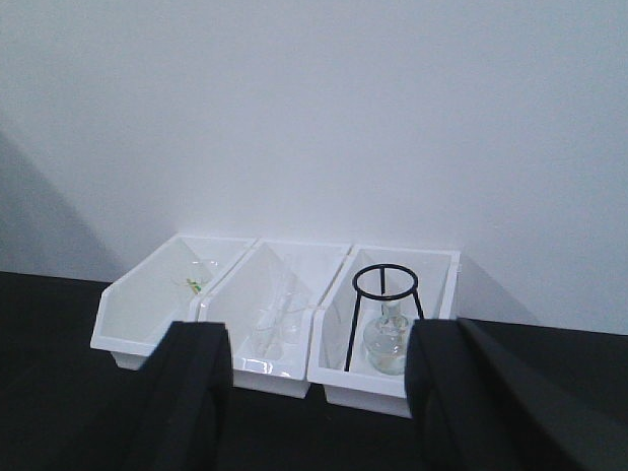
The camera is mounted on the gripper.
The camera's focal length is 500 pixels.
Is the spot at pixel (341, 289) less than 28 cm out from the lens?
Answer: no
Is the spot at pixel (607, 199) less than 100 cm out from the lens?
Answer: yes
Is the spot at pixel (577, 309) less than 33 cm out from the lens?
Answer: no
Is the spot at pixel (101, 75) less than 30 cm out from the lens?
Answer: no
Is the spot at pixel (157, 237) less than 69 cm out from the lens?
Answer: no
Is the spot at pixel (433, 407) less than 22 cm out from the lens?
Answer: yes
